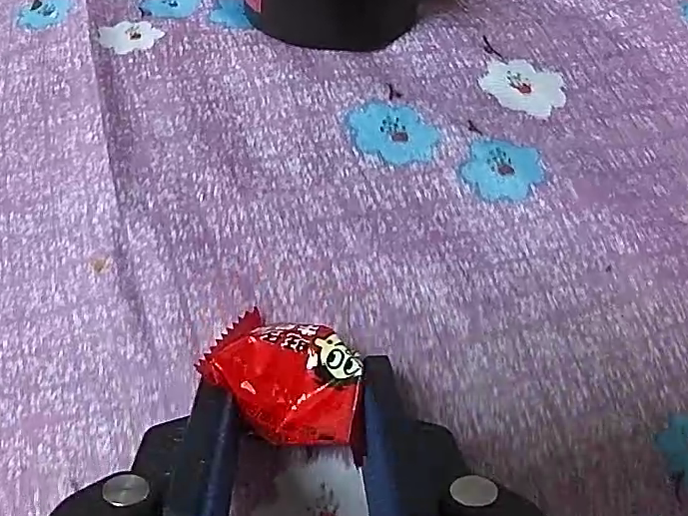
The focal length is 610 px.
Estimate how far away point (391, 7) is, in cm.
17.6
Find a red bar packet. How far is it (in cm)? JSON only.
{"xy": [294, 381], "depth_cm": 11.1}
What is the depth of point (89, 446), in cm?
12.0
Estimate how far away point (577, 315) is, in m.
0.136
